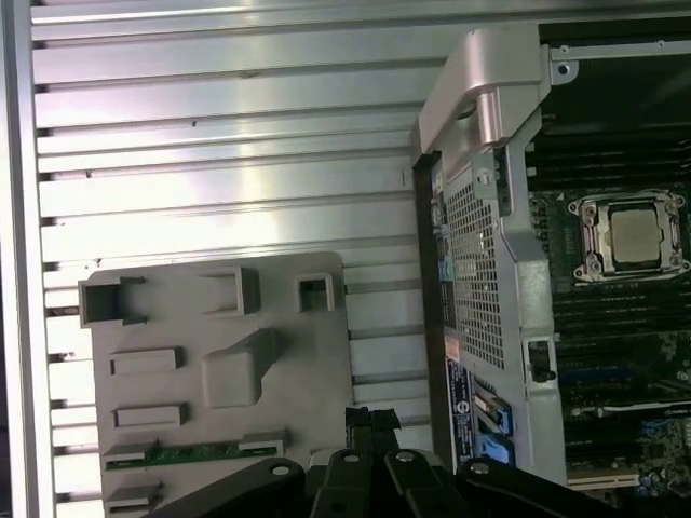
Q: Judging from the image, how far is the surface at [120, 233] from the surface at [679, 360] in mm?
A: 493 mm.
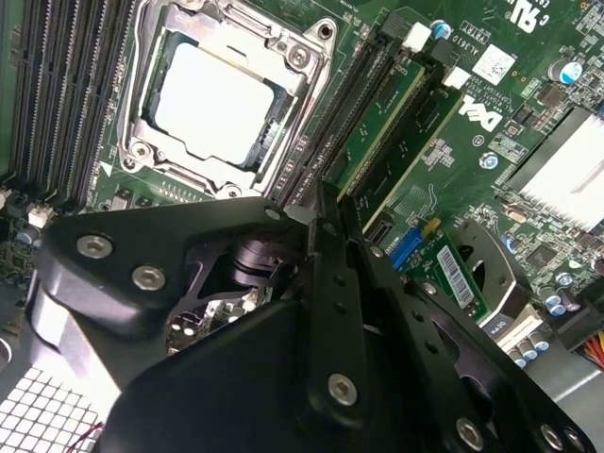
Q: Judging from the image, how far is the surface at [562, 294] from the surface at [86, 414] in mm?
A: 264 mm.
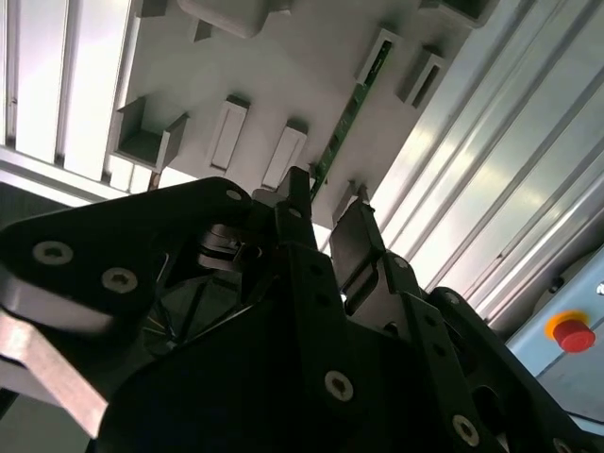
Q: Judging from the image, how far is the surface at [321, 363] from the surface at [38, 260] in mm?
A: 52 mm.
